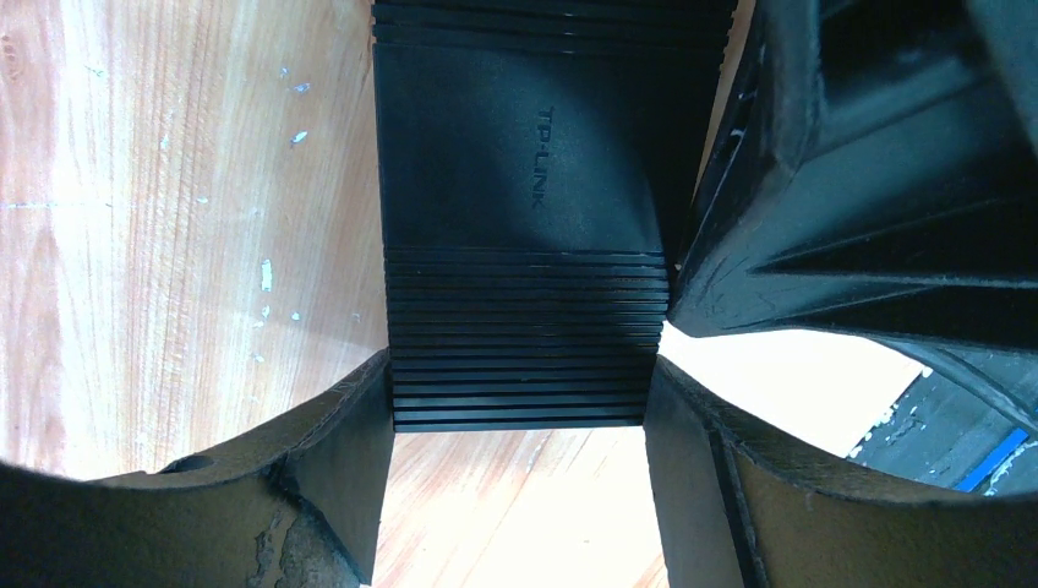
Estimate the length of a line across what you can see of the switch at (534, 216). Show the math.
Physical size ≈ 6.3 cm
Endpoints: (382, 216), (683, 216)
Apparent size = 683 - 382 = 301 px
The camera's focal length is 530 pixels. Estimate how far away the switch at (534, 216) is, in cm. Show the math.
Depth = focal length * physical size / apparent size = 530 * 6.3 / 301 = 11.1 cm
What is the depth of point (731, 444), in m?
0.08
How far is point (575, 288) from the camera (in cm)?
11.8
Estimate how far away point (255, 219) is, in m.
0.13
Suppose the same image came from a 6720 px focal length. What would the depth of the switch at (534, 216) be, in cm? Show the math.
Depth = focal length * physical size / apparent size = 6720 * 6.3 / 301 = 140.7 cm
